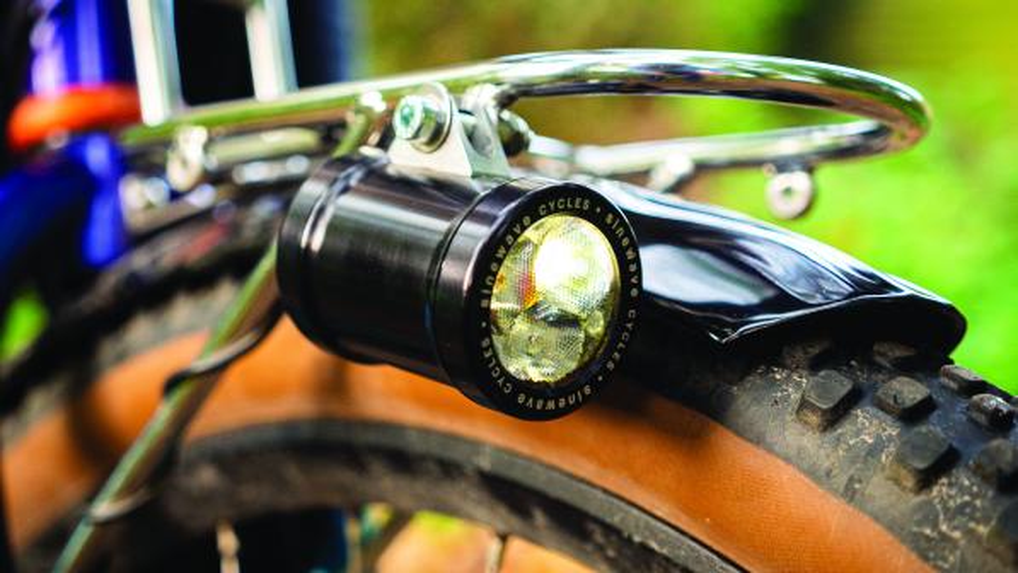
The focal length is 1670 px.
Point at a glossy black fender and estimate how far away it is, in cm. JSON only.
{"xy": [766, 277], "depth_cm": 35.4}
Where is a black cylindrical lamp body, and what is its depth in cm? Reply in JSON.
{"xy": [445, 277], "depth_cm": 32.5}
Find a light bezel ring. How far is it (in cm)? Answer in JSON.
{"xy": [480, 280], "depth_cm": 32.0}
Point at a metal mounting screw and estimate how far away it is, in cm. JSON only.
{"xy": [423, 118], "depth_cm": 35.0}
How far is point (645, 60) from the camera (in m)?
0.350
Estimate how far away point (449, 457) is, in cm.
42.1
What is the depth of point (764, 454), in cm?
34.9
